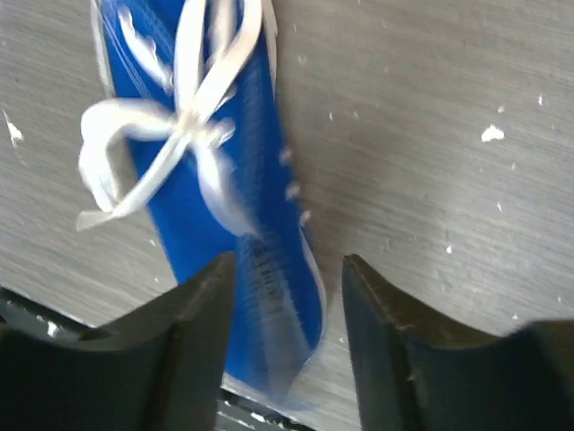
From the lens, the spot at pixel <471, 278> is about 207 mm away.
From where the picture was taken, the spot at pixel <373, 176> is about 211 mm away.
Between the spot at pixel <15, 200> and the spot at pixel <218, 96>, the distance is 173 mm.
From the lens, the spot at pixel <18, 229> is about 257 mm away.
